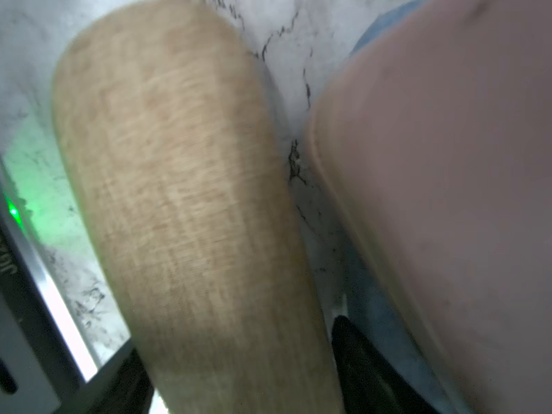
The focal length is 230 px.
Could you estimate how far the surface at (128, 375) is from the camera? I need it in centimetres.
About 6.3 cm from the camera.
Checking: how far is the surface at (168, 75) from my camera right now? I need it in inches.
Maybe 2.0 in.
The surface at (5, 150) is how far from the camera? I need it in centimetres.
Somewhere near 7.5 cm.
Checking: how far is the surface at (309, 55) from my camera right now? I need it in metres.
It's about 0.094 m away.
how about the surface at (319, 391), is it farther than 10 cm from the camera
No.
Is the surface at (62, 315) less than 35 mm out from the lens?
No.
